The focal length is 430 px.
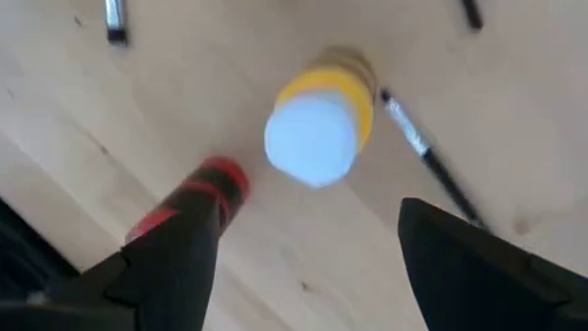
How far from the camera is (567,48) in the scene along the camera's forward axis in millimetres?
191

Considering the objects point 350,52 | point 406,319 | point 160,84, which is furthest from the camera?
point 406,319

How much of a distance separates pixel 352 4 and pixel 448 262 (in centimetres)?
14.9

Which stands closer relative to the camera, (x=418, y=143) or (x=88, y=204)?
(x=418, y=143)

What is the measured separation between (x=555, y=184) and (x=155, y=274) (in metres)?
0.209

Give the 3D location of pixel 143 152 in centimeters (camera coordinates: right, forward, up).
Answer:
(-8.9, 25.1, 0.8)

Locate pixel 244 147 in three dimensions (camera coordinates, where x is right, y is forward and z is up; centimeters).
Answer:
(-2.7, 23.8, 1.0)

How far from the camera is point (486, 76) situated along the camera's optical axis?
20.2 cm

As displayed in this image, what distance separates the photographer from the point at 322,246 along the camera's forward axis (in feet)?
0.823

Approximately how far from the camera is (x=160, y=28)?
22.1 centimetres

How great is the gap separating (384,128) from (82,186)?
19.0 cm

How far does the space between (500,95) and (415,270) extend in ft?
0.451

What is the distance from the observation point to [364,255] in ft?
0.814

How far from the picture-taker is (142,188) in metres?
0.261

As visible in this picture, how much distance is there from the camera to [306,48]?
21.2 centimetres

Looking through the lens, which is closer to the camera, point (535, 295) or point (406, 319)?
point (535, 295)

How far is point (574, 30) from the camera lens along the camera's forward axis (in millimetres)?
188

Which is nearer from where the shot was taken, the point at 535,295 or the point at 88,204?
the point at 535,295

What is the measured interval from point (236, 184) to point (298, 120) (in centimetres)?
11.5

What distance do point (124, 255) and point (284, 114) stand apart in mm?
65

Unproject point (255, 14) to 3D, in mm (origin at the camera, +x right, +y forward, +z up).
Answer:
(-19, 210, 75)

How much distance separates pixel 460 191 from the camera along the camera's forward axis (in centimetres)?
22.4

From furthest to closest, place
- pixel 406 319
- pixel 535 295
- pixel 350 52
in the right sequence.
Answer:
1. pixel 406 319
2. pixel 350 52
3. pixel 535 295
